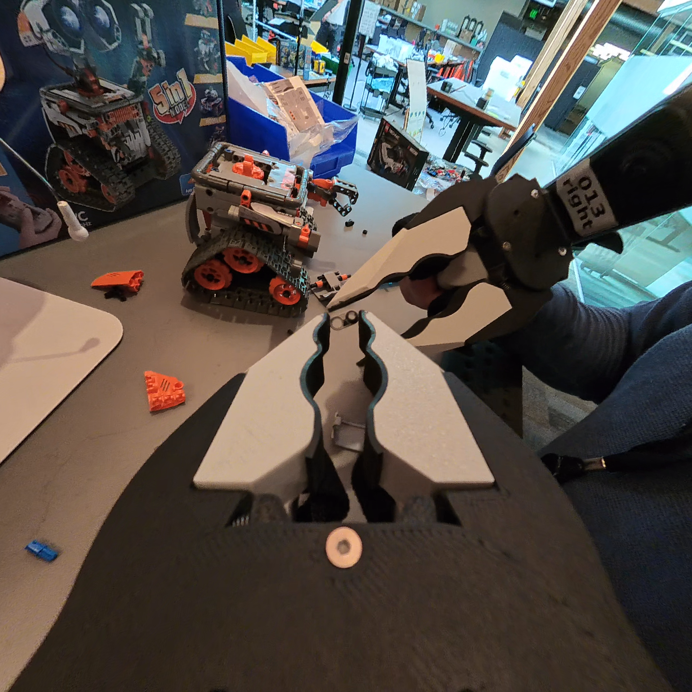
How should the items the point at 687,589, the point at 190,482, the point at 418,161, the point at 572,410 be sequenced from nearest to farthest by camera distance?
the point at 190,482
the point at 687,589
the point at 418,161
the point at 572,410

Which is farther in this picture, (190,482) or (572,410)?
(572,410)

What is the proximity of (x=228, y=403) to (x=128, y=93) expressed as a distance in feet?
1.283

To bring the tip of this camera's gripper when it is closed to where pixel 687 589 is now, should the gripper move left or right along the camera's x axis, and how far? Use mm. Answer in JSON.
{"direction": "right", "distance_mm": 189}

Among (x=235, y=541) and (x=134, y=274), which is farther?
(x=134, y=274)

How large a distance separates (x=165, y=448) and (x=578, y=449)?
1.036 ft

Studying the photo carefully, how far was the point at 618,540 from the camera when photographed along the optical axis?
7.69 inches

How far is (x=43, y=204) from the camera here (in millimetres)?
282

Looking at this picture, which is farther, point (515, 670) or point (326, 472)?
point (326, 472)

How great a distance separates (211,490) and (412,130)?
238.7cm

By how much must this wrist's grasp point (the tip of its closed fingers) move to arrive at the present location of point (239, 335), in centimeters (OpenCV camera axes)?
(-10.9, 0.5, 14.7)

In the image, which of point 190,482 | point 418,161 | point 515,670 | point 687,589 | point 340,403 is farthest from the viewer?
point 418,161

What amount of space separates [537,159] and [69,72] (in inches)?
239.43

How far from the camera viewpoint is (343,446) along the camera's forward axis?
253 mm

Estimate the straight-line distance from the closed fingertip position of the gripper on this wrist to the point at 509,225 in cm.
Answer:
12.0

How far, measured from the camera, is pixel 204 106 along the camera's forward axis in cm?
36.5

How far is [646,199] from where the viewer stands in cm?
13.5

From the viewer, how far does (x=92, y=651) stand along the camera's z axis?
1.53 inches

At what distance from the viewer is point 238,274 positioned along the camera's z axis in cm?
34.2

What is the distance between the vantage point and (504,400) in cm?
31.3

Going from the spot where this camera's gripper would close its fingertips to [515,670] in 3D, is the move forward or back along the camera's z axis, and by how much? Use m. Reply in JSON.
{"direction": "back", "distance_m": 0.114}

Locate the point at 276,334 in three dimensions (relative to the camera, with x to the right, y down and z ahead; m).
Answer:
(-0.075, -0.013, 0.312)

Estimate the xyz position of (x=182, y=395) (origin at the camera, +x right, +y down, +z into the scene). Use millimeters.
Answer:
(-133, 40, 236)

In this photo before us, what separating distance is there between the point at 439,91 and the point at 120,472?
114.47 inches

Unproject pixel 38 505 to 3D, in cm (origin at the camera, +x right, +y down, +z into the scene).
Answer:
(-19.1, 10.0, 18.1)

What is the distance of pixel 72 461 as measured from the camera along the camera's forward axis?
199mm

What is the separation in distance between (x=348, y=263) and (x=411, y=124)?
1983 mm
